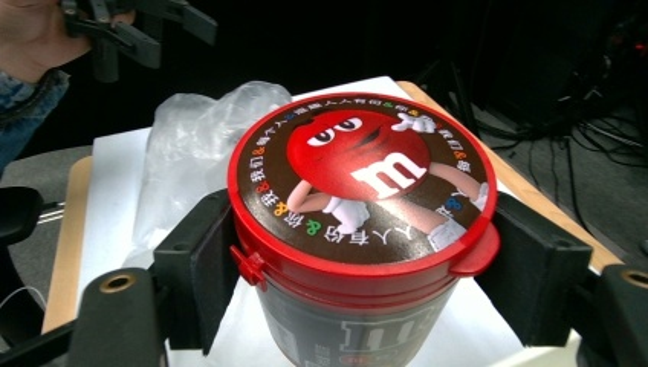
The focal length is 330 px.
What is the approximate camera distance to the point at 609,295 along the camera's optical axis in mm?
56

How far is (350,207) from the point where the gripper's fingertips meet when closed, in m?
0.05

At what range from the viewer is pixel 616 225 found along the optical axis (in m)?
1.20

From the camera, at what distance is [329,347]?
0.258ft

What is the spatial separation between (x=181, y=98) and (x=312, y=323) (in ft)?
1.15

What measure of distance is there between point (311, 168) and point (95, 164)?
50.0 cm

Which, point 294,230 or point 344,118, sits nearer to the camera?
point 294,230

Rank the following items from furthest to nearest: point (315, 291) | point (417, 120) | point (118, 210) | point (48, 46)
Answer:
point (118, 210)
point (48, 46)
point (417, 120)
point (315, 291)

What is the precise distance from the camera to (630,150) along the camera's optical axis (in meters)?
1.47

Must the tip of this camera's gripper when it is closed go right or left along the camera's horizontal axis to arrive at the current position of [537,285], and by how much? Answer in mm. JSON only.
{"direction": "right", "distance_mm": 35}

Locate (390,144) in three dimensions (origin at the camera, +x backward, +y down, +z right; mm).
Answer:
(-78, -9, 16)

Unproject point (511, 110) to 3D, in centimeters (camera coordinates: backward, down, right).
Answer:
(-152.9, -33.5, 86.9)

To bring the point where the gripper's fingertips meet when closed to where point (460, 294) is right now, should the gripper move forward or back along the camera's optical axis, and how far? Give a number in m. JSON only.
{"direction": "forward", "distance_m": 0.216}

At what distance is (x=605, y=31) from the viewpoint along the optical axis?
125.3 centimetres

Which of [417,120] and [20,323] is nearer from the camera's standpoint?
[417,120]

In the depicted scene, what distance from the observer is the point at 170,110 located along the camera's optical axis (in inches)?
13.83

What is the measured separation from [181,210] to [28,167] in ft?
5.16

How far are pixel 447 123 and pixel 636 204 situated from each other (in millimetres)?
1663

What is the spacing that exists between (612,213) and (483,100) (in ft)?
2.17

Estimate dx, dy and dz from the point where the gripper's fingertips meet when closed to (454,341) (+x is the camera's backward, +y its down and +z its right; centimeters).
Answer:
(-18.7, 13.7, 11.0)

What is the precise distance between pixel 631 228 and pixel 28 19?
1.66m

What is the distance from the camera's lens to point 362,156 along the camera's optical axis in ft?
0.24

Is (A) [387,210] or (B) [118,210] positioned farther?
(B) [118,210]

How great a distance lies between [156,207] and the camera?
358 millimetres

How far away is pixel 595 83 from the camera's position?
1494 mm

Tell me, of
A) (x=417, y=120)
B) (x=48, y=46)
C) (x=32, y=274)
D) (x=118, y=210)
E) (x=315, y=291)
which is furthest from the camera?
(x=32, y=274)

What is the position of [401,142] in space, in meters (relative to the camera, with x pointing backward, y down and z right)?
(-0.078, -0.009, 0.018)
